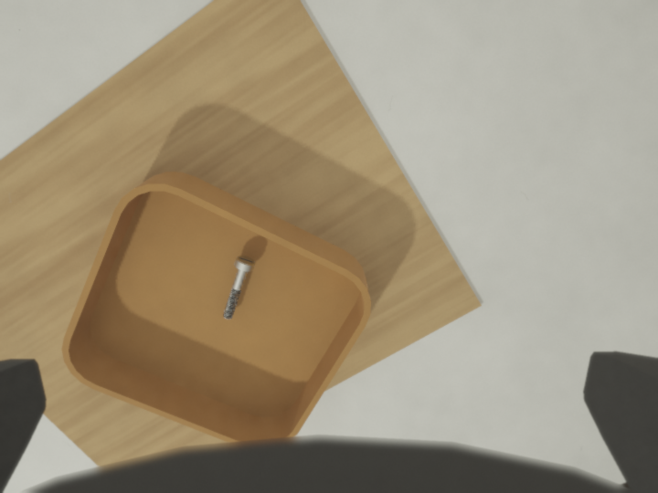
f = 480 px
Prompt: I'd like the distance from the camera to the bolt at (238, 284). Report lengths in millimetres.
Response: 279mm

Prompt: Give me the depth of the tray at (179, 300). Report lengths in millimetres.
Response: 292mm

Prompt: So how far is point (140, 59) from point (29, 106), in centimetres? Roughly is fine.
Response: 7cm

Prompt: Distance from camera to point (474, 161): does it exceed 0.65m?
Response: no

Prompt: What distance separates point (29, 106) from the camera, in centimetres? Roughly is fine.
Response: 26cm

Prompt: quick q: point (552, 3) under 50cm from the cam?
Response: yes

